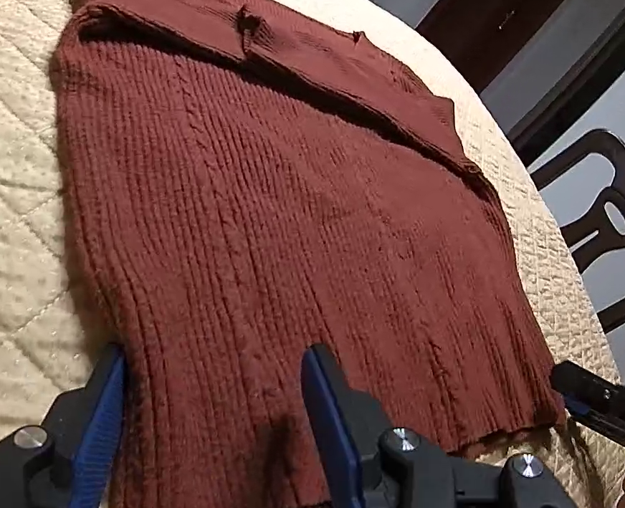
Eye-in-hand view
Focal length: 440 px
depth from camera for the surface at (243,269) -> Approx. 14.5 centimeters.
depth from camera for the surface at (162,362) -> Approx. 10.8 centimeters.
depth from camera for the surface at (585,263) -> Approx. 80.3 centimeters.
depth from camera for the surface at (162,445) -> Approx. 9.2 centimeters.
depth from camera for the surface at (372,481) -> Approx. 7.5 centimeters.
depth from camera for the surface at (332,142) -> Approx. 23.4 centimeters.
